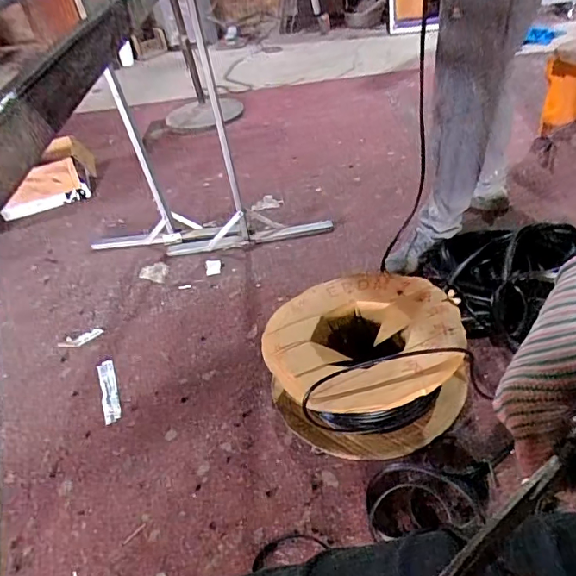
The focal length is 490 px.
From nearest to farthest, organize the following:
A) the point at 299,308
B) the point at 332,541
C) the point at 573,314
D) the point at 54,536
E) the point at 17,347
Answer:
the point at 573,314, the point at 332,541, the point at 54,536, the point at 299,308, the point at 17,347

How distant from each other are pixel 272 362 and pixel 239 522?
358mm

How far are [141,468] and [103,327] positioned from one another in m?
0.61

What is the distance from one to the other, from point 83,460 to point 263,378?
0.47m

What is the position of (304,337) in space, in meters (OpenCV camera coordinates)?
(0.043, 0.123, 1.202)

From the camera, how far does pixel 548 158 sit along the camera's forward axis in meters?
2.12

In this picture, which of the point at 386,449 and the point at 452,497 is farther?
the point at 386,449

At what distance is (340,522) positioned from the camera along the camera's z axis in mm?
968

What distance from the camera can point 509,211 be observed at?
5.971ft

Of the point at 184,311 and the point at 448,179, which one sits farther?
the point at 184,311

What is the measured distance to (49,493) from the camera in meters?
1.13

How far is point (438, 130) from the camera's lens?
1334 millimetres

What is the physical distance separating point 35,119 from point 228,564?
0.86 m

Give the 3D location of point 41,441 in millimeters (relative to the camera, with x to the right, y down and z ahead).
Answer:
(-617, 391, 1276)

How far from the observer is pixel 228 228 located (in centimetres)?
191.0

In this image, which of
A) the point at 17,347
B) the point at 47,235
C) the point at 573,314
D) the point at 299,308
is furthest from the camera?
the point at 47,235

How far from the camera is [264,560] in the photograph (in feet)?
3.08

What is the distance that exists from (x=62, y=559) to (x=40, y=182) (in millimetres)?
1788

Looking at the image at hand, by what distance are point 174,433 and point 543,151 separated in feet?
6.36

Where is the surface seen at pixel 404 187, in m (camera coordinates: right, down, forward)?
(0.498, -0.421, 2.092)

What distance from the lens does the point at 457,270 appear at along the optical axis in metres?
1.37

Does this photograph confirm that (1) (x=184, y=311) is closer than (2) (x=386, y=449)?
No

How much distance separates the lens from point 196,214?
230.8 centimetres
